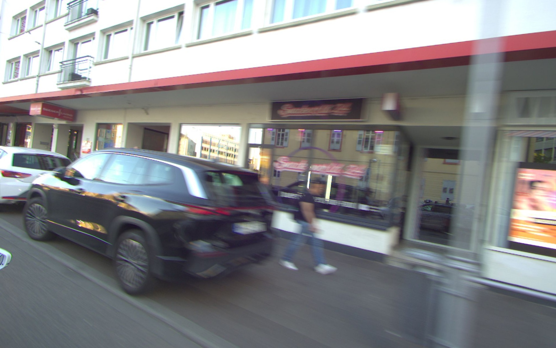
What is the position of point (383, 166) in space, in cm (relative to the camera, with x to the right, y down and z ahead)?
(1034, -143, 2829)

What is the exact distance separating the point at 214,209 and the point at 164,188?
72 centimetres

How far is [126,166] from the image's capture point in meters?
4.02

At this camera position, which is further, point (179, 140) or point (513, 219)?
point (179, 140)

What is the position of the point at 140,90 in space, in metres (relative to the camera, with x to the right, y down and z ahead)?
(-3.86, -2.46, 7.97)

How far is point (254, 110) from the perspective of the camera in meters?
7.89

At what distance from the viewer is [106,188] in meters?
3.76

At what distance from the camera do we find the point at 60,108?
1257 cm

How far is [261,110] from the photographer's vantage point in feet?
25.6

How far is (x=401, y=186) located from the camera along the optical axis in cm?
658

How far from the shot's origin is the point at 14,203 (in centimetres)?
613

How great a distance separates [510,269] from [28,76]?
23774mm

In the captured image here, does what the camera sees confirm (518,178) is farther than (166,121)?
No

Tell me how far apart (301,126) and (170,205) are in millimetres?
4671

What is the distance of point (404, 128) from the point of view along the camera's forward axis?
19.7 feet

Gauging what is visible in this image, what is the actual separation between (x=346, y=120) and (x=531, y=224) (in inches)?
146

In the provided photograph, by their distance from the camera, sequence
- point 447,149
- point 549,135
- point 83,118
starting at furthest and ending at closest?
point 83,118 → point 447,149 → point 549,135

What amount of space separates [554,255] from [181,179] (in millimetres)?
5712

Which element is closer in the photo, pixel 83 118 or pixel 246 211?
pixel 246 211

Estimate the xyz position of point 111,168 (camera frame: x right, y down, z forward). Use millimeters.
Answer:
(-2325, -180, 3972)

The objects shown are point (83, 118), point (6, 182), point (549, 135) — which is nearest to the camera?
point (549, 135)

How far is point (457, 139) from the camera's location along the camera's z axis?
642cm

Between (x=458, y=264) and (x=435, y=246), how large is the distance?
1.97 meters
